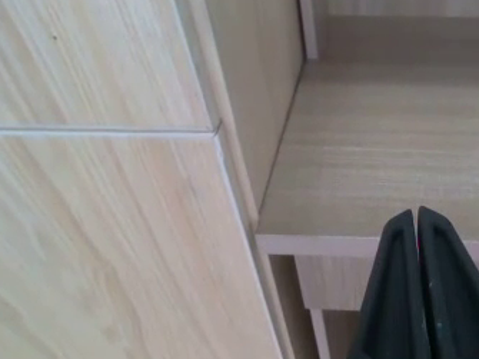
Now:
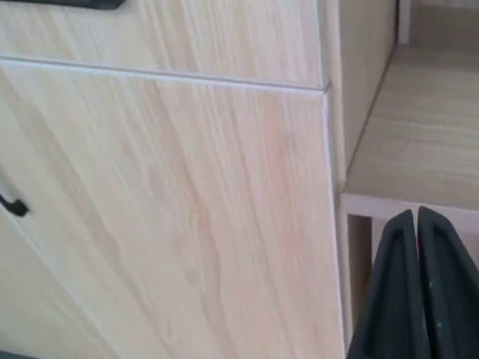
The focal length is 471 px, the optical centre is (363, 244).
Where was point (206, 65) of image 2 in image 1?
[76, 115]
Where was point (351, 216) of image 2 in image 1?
[271, 256]
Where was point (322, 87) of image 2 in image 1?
[211, 129]
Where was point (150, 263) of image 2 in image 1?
[60, 326]
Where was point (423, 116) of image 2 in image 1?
[338, 137]
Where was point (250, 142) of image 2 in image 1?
[144, 191]
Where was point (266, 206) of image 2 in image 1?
[176, 255]
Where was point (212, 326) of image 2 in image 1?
out of view
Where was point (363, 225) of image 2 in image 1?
[287, 264]
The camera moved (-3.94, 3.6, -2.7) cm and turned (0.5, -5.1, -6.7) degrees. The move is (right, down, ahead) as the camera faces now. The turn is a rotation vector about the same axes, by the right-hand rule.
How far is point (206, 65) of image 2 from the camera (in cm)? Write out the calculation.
Match in image 1: (76, 115)
Lens distortion: small
Corrected for the turn = (76, 115) rotated by (-0.5, 5.1, 6.7) degrees = (147, 97)
Disparity in x = 147 - 206 = -59 px
Pixels from centre = 147 - 363 = -216 px
Depth = (focal length * move right - pixels from centre * move ahead) / disparity = (471 * (-3.94) - (-216) * (-2.7)) / (-59) = (-1855.74 - 583.2) / (-59) = -2438.94 / (-59) = 41.3 cm
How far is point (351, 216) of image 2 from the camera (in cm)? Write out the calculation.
Match in image 1: (271, 256)
Lens distortion: small
Corrected for the turn = (271, 256) rotated by (-0.5, 5.1, 6.7) degrees = (313, 252)
Disparity in x = 313 - 351 = -38 px
Pixels from centre = 313 - 363 = -50 px
Depth = (focal length * move right - pixels from centre * move ahead) / disparity = (471 * (-3.94) - (-50) * (-2.7)) / (-38) = (-1855.74 - 135) / (-38) = -1990.74 / (-38) = 52.4 cm
